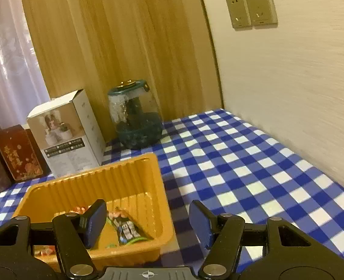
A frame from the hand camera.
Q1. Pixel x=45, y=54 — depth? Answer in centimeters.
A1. 54.0 centimeters from the camera.

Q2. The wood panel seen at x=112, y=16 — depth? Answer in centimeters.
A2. 55.4 centimeters from the camera.

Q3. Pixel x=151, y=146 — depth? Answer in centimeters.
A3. 59.0 centimeters from the camera.

